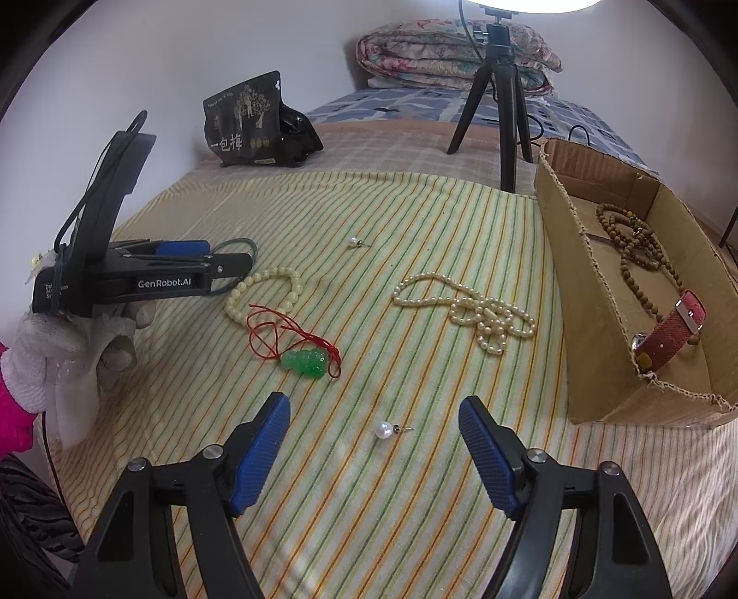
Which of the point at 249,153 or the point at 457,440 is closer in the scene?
the point at 457,440

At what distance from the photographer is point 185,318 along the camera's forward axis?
0.201m

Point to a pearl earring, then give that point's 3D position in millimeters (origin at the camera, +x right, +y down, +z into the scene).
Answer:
(385, 429), at (7, 53, 130)

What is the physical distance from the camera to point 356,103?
679 mm

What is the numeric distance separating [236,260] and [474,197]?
0.720ft

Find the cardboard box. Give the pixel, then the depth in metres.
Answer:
(596, 331), 0.097 metres

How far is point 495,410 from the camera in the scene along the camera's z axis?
0.131 m

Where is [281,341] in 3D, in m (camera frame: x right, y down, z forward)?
(-0.057, 0.013, 0.174)

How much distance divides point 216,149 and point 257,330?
442 millimetres

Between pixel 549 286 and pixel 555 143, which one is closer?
pixel 549 286

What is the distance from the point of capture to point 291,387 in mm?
155

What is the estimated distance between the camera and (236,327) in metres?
0.187

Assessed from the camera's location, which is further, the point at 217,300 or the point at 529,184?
the point at 529,184

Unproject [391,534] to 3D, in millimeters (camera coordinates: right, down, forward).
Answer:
(9, 98, 103)

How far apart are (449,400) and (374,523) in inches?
2.86

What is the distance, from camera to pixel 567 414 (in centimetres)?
12.1

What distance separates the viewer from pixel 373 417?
140mm

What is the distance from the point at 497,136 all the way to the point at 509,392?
0.422 m

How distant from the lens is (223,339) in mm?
183

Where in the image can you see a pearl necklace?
(465,309)
